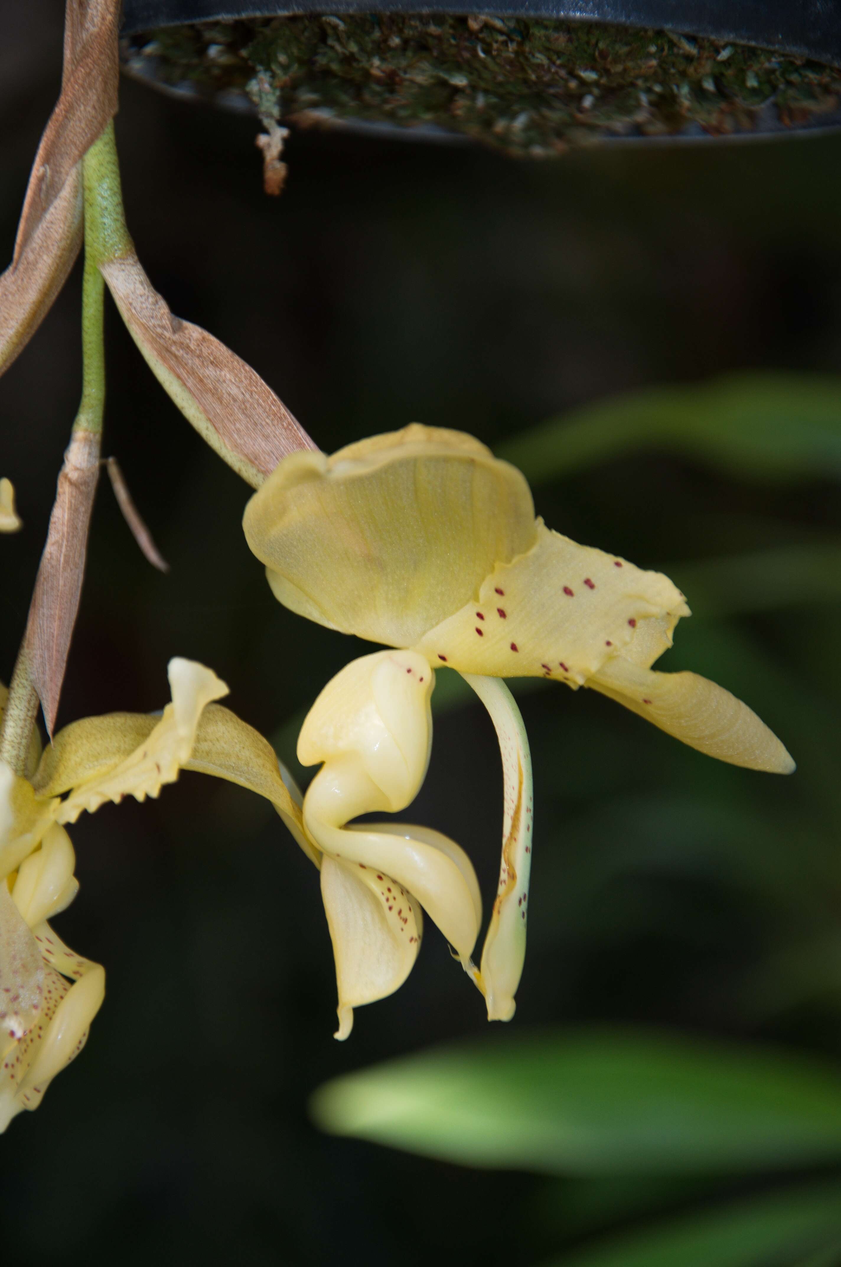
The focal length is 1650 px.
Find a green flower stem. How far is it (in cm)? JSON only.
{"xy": [97, 253], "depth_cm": 25.4}
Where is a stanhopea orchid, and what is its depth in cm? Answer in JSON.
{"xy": [482, 621], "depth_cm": 25.2}
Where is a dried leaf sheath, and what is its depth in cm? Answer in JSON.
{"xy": [61, 570], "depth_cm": 25.2}
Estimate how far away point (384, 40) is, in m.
0.303
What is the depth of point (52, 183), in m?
0.254
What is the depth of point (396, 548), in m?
0.248
